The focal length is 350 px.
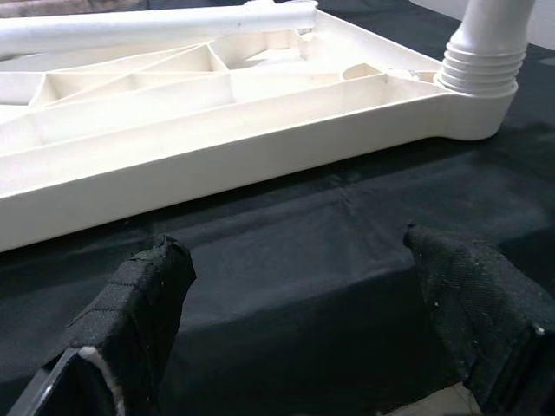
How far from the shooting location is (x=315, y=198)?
0.22 m

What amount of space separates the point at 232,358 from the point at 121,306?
11.4cm

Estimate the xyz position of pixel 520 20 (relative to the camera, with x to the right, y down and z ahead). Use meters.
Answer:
(0.157, -0.122, 0.227)

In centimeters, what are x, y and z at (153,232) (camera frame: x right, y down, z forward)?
(-7.3, 1.4, 20.5)

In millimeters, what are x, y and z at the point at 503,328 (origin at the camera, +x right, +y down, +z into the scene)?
(41, 22, 64)

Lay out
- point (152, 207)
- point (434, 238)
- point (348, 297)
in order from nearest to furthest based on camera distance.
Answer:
point (434, 238)
point (348, 297)
point (152, 207)

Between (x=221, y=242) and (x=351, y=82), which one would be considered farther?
(x=351, y=82)

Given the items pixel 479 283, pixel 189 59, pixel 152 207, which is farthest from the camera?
pixel 189 59

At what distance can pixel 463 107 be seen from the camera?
0.796 ft

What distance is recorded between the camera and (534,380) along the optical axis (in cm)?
6.0

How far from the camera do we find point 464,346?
0.07 m

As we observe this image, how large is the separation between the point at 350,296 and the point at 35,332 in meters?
0.15

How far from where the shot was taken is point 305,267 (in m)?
0.18

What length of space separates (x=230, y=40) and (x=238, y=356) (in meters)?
0.35

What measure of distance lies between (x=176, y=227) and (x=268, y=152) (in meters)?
0.07

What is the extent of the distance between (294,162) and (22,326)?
0.17m

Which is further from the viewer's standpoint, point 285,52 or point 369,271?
point 285,52

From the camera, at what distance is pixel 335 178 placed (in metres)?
0.23

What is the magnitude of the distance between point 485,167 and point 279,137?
0.14 meters

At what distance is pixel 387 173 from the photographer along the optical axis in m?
0.24

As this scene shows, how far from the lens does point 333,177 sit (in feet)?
0.77

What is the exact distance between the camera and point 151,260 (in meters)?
0.08

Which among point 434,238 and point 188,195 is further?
point 188,195
